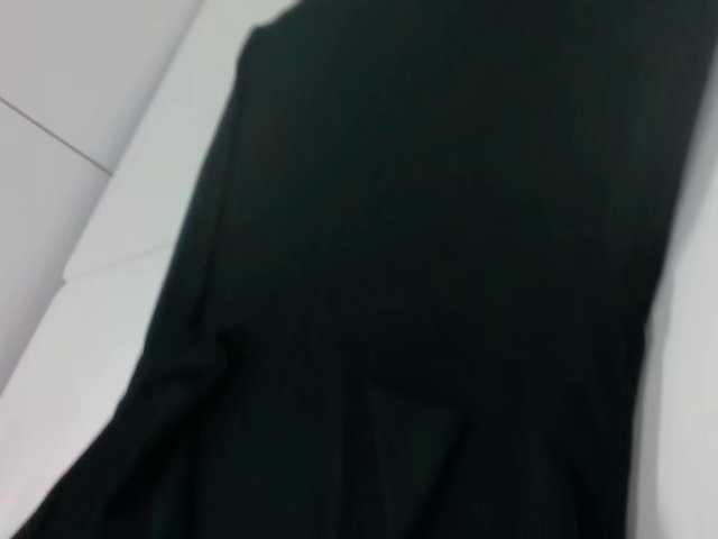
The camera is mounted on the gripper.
camera-to-spot at 664,501 distance: 9.4 inches.
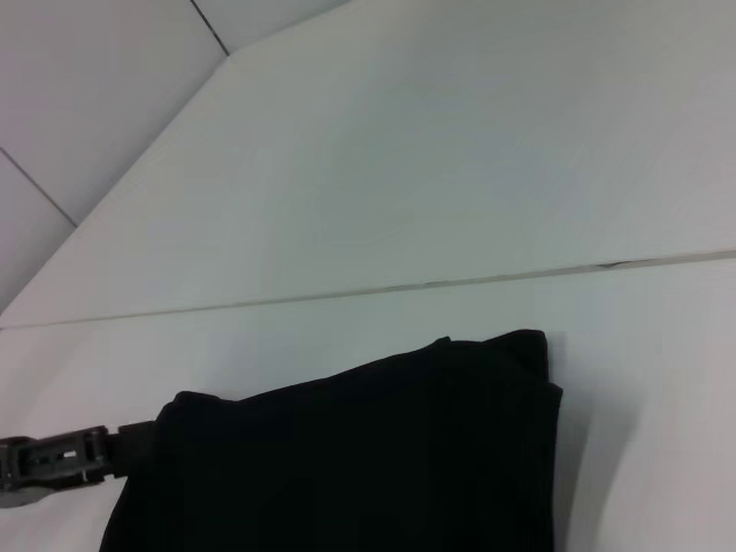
camera-to-spot at 505,122 distance: 21.0 inches.
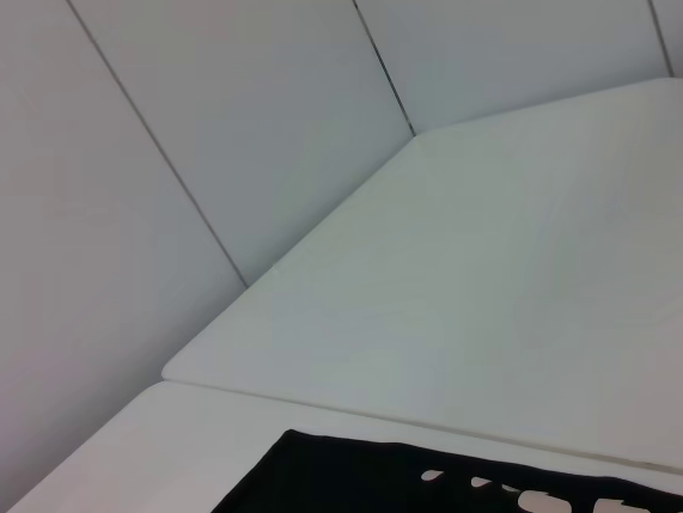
camera-to-spot at 343,282 distance: 31.8 inches.
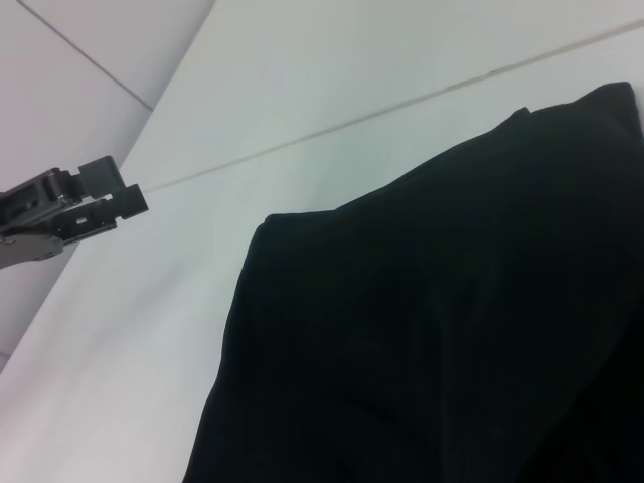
camera-to-spot at 365,365 distance: 11.6 inches.
